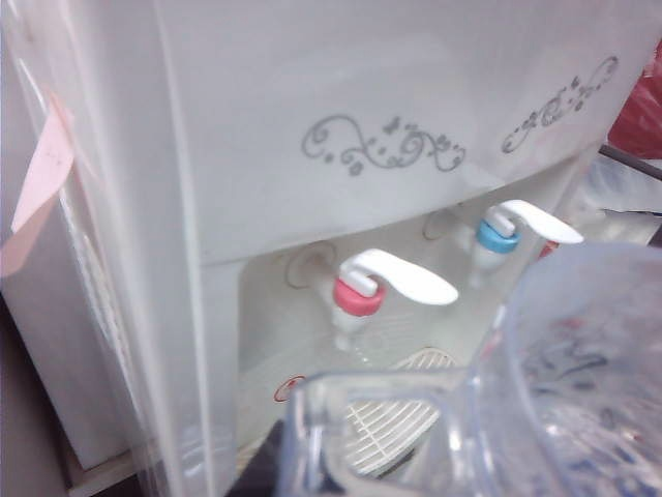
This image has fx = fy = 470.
From the look of it, the surface at [199, 90] is 13 centimeters from the camera.
From where the picture was taken, the surface at [374, 82] is about 16 centimeters away.
Between the surface at [637, 62] and the surface at [378, 46], the one lying at greater depth is the surface at [637, 62].
The surface at [199, 90] and the surface at [191, 382] sit about 13 centimeters from each other.
